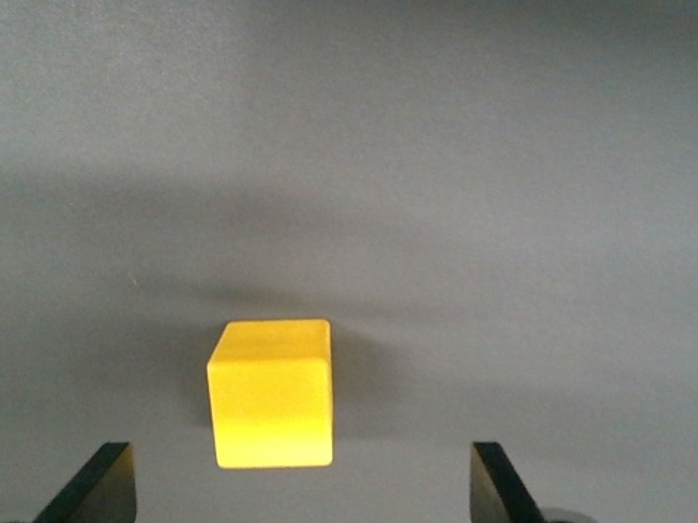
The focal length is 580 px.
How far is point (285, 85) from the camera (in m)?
0.252
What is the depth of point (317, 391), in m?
0.232
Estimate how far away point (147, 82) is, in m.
0.251
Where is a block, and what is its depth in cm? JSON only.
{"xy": [273, 390], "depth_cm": 23.2}
